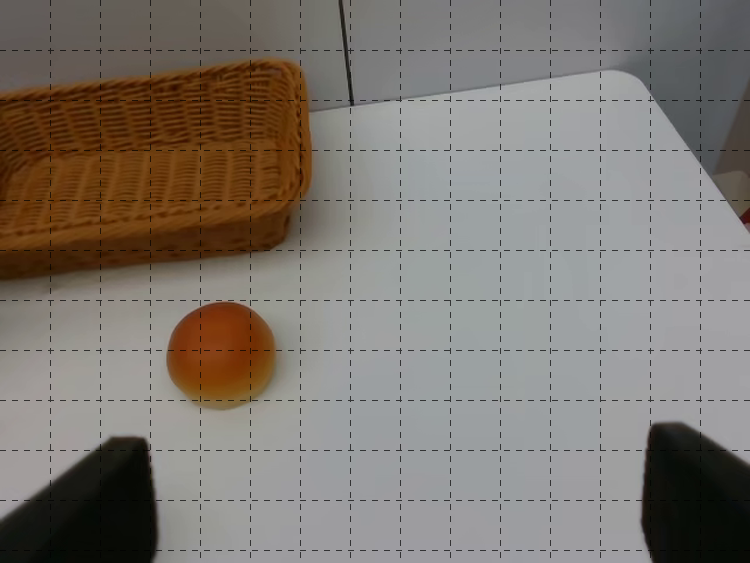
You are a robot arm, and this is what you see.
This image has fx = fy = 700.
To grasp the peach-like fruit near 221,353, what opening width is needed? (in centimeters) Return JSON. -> {"estimate_cm": 6.6}
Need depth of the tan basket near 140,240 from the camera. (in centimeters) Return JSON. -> {"estimate_cm": 50.7}
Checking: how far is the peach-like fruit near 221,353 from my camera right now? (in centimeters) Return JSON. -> {"estimate_cm": 42.2}
